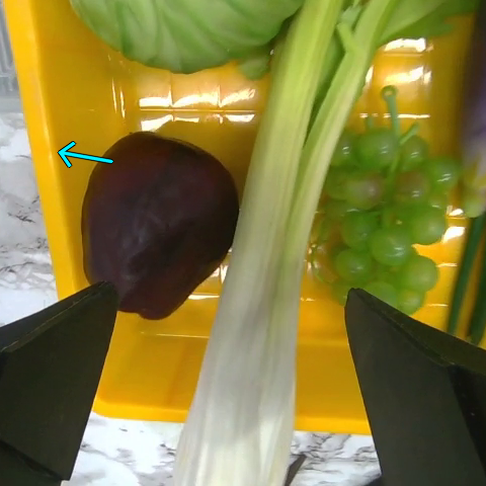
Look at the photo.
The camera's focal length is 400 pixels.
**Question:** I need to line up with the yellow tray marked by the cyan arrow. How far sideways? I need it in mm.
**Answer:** Roughly 72 millimeters to the left.

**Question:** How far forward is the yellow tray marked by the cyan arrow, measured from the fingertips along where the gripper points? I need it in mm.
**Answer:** 58 millimeters more.

